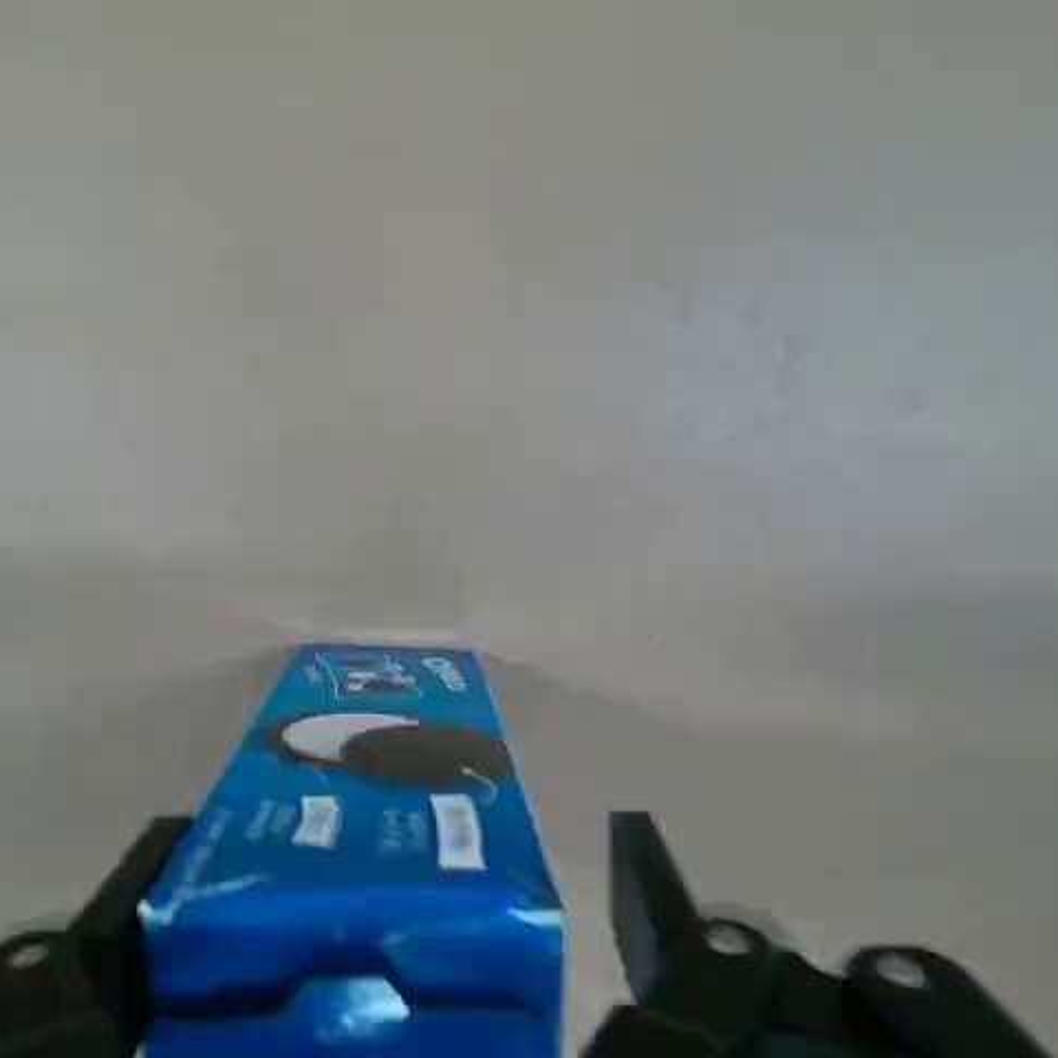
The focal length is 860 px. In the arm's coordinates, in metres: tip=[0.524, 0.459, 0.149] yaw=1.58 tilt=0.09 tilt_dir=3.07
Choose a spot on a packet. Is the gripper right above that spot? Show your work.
Packet: at (369, 860)
Spot straight below the gripper: (410, 831)
Offset right in the image: about -0.006 m
Offset up in the image: about 0.003 m
Image right, in the arm's axes = (cos(yaw), sin(yaw)) = (cos(1.58), sin(1.58)) = (-0.009, 1.000)
Image up, in the arm's axes = (-sin(yaw), cos(yaw)) = (-1.000, -0.009)
Move = offset right * image right + offset up * image up = -0.006 * (-0.009, 1.000) + 0.003 * (-1.000, -0.009) = (-0.003, -0.006) m
Goal = tip + move = (0.524, 0.459) + (-0.003, -0.006) = (0.521, 0.453) m
Distance to move = sqrt((-0.003)^2 + (-0.006)^2) = 0.007 m
Lined up (within 0.02 m)? 0.007 < 0.02, so yes
